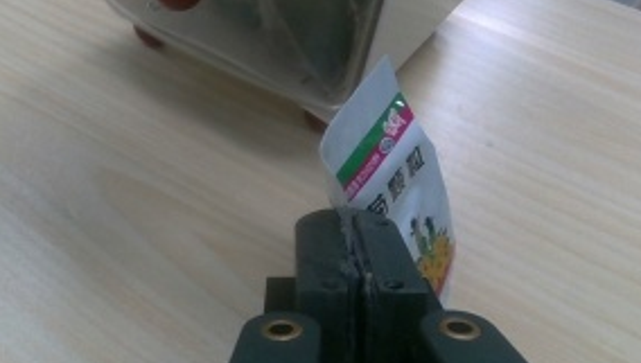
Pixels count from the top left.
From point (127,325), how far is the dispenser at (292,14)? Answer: Approx. 11.2 cm
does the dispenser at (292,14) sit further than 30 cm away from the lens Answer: No
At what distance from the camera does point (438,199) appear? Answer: Approx. 14.9 cm
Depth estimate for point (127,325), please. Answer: Approx. 13.4 cm
